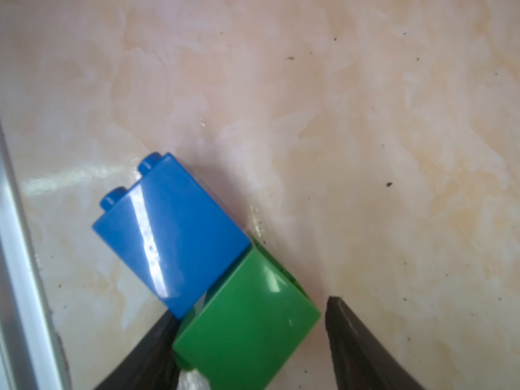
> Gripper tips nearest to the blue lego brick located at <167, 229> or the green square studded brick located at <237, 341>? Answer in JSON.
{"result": "green square studded brick"}
